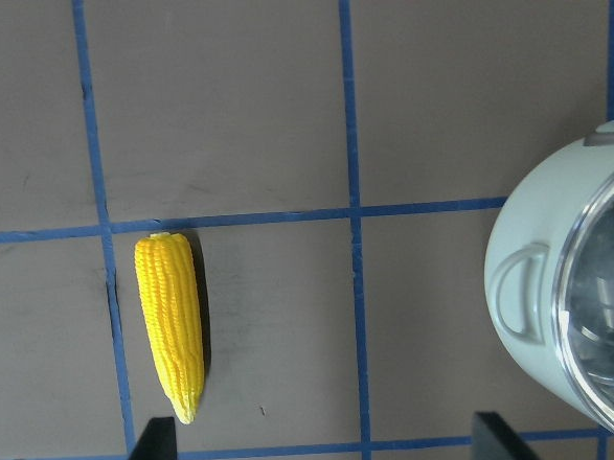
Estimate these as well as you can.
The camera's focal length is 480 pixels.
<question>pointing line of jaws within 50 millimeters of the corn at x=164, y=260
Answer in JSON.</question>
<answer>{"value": false}</answer>
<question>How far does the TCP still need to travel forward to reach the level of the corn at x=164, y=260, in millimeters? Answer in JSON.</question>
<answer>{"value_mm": 268}</answer>
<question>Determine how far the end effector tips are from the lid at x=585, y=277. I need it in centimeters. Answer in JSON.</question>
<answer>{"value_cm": 33.8}</answer>
